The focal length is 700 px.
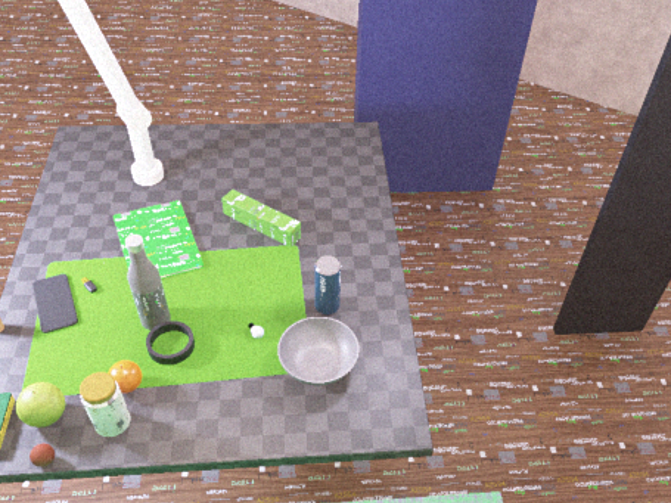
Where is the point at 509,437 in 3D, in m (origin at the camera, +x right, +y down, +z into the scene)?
(0.538, 0.574, 2.122)

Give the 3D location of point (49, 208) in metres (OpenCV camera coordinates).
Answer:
(-0.673, -0.100, 1.693)

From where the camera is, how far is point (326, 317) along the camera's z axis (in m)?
1.41

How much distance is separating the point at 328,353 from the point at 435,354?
3.287 feet

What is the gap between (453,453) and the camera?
2.08 metres

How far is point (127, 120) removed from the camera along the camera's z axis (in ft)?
5.29

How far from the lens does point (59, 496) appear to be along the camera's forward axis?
198.7 centimetres

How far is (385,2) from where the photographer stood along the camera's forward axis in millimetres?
2294

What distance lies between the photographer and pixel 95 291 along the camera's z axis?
151.4cm

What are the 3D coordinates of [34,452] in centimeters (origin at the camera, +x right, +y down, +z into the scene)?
(-51.4, 34.4, 121.8)

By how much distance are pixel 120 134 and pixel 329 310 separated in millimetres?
823

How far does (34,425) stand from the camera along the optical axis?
49.56 inches

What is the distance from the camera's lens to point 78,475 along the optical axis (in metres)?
1.25

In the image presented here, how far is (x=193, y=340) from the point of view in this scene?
1414mm

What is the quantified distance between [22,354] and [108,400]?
0.31 m
